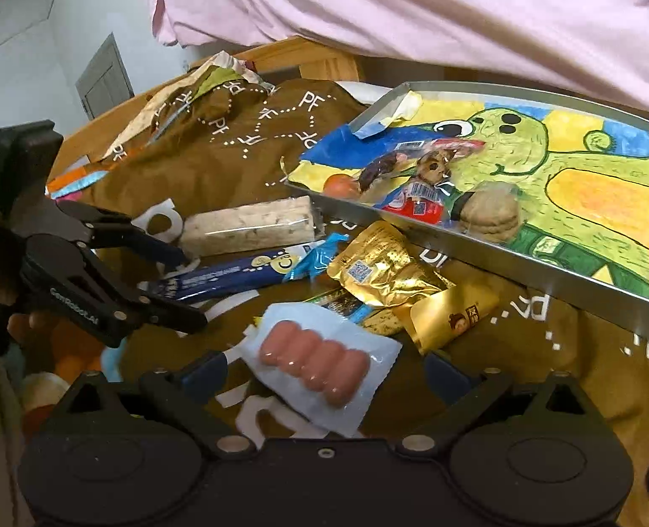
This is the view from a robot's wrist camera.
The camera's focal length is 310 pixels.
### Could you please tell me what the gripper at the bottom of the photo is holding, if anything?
It doesn't appear to hold anything.

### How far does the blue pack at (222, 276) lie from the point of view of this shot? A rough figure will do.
approximately 246 mm

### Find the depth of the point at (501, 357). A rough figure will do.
approximately 155 mm

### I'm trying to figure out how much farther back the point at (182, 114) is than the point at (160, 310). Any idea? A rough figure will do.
approximately 229 mm

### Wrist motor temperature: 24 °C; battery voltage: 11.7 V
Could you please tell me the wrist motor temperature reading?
24 °C

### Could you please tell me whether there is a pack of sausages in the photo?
Yes, there is a clear pack of sausages in view.

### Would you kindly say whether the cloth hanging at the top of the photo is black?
No, the cloth at the top is pink.

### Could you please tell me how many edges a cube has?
12 edges

